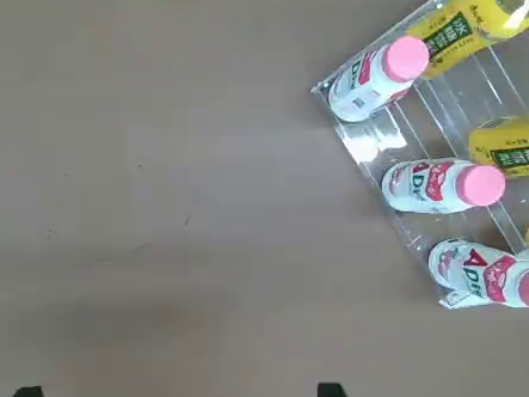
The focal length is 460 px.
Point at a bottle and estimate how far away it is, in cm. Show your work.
Position in the image: (486, 272)
Opposite edges: (491, 301), (506, 253)
Size in the image = sqrt((506 - 491)^2 + (301 - 253)^2) = 50 px
Actual size: about 5.4 cm
Depth = focal length * actual size / size in the image = 460 * 5.4 / 50 = 49.7 cm
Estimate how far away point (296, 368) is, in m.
0.65
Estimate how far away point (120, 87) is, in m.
0.62
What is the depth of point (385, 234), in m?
0.63
